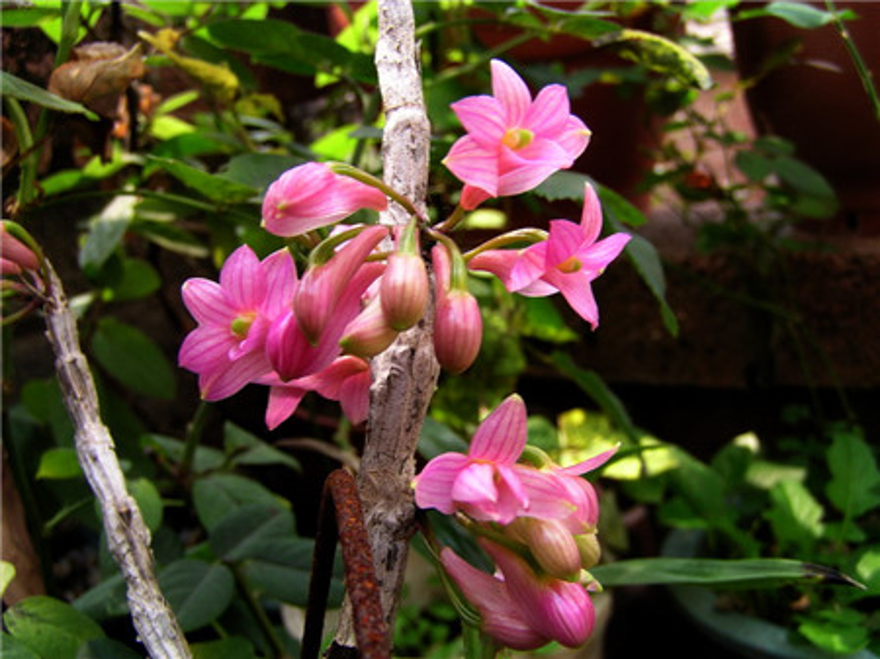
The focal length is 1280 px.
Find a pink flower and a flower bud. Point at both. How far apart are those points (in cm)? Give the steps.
Pink flower: pixel (560, 261), depth ≈ 28.5 cm
Flower bud: pixel (456, 331), depth ≈ 26.5 cm
Gap in the image plane ≈ 2.8 cm
Depth gap = 28.5 - 26.5 = 2.0 cm
Distance = √(gap in the image plane² + depth gap²) = √(2.8² + 2.0²) = 3.4 cm
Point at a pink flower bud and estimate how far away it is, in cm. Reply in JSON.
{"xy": [315, 200], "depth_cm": 27.4}
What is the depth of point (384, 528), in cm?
27.6
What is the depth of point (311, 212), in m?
0.274
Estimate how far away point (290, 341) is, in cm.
27.1
